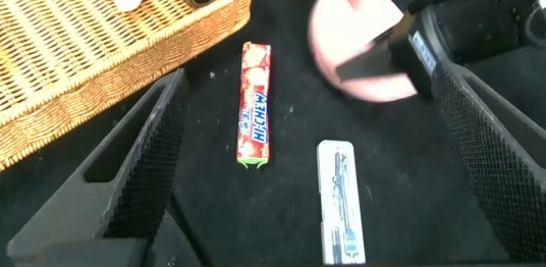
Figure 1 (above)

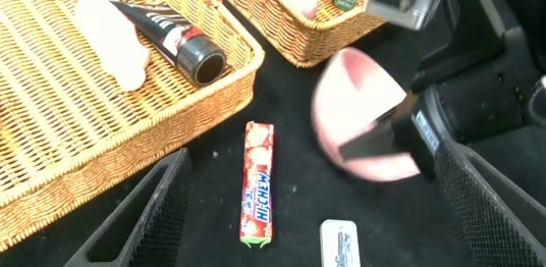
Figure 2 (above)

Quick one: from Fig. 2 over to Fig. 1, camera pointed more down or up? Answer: down
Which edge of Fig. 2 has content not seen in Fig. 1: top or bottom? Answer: top
